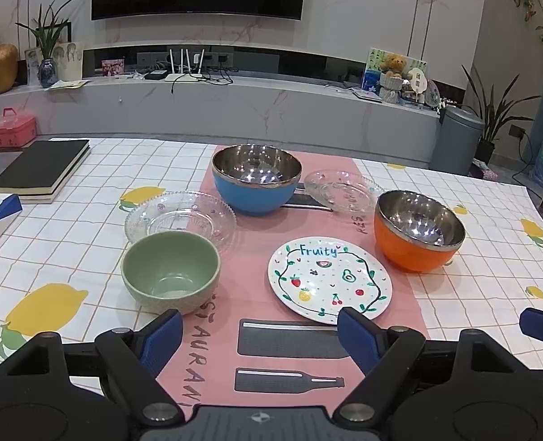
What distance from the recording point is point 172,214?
1.525 feet

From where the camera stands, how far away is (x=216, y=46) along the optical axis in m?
1.720

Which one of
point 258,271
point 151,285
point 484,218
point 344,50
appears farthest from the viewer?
point 344,50

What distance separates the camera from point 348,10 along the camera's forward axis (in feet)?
5.231

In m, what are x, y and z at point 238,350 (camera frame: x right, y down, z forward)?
(-0.030, 0.122, 0.300)

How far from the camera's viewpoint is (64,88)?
154.1cm

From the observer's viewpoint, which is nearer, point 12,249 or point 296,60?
point 12,249

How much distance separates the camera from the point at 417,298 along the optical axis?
381mm

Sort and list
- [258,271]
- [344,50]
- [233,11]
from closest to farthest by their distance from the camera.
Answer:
1. [258,271]
2. [233,11]
3. [344,50]

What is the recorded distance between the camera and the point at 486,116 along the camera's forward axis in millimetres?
1744

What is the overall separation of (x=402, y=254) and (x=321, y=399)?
205mm

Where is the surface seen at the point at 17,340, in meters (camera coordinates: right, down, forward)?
(-0.260, 0.121, 0.256)

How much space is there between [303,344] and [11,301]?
0.333 metres

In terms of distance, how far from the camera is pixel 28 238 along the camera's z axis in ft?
1.259

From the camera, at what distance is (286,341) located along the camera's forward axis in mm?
315

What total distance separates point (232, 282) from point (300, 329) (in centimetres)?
9.5

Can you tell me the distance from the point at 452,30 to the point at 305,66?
38.74 inches

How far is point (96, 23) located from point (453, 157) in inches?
86.75

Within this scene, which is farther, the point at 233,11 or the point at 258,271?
the point at 233,11

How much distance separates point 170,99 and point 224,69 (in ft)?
1.245

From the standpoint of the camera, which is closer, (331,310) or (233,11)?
(331,310)

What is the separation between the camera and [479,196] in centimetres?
65.3

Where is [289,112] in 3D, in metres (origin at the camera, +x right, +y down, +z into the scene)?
(0.096, -0.573, 1.713)
